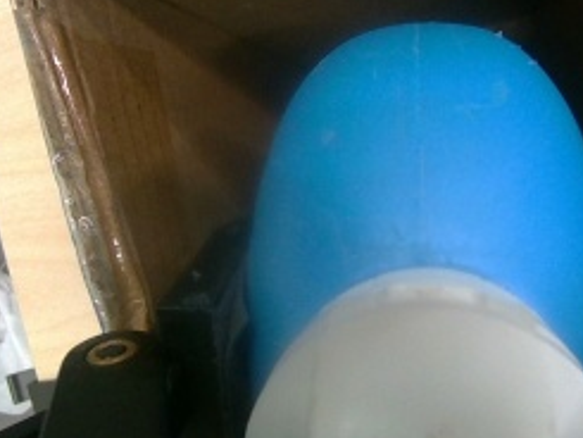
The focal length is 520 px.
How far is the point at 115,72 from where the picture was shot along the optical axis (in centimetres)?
9.5

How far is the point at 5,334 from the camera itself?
45.47 inches

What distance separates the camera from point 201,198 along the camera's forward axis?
0.328ft

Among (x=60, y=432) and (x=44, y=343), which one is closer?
(x=60, y=432)

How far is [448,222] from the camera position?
68 mm

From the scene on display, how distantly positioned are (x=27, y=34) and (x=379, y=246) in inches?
2.36

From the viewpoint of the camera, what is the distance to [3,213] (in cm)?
32.6

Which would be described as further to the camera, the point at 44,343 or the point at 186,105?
the point at 44,343

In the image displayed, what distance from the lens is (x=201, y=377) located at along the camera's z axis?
2.98 inches

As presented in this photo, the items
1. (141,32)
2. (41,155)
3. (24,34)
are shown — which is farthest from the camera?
(41,155)

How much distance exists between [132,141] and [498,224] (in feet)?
0.214

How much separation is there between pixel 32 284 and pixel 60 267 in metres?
0.024

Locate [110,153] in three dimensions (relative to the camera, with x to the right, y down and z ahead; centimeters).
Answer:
(-3.0, -1.1, 9.1)

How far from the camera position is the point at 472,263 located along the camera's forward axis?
6.6 cm

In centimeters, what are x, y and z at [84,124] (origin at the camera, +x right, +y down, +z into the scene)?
(-3.2, -1.5, 8.6)

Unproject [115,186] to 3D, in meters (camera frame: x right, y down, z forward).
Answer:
(-0.029, -0.005, 0.091)

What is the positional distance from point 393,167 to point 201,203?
0.139 feet

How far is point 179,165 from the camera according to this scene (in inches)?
4.43

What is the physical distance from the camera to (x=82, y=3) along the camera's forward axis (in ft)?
0.292

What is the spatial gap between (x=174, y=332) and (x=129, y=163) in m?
0.036

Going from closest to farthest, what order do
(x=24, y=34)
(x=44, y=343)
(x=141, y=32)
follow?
(x=24, y=34)
(x=141, y=32)
(x=44, y=343)

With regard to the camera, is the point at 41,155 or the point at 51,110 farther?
the point at 41,155

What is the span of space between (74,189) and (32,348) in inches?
11.36
